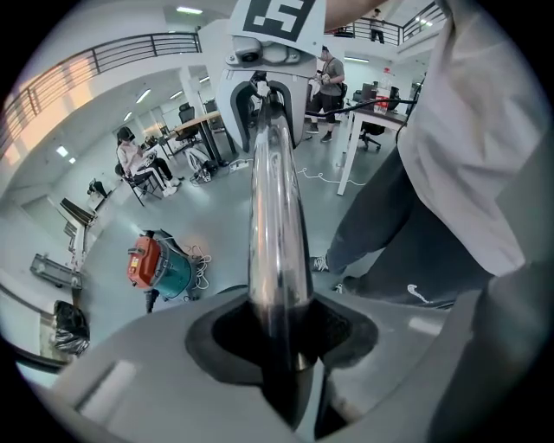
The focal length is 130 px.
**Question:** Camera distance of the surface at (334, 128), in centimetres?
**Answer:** 272.5 centimetres

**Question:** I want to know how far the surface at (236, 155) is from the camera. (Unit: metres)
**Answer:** 2.074 metres

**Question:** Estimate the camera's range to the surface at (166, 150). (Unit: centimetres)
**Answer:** 302.2 centimetres

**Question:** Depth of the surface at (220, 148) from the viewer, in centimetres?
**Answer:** 247.4 centimetres

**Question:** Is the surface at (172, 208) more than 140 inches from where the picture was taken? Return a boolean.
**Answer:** false

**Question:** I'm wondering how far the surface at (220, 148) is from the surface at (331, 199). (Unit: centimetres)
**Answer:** 259.3 centimetres

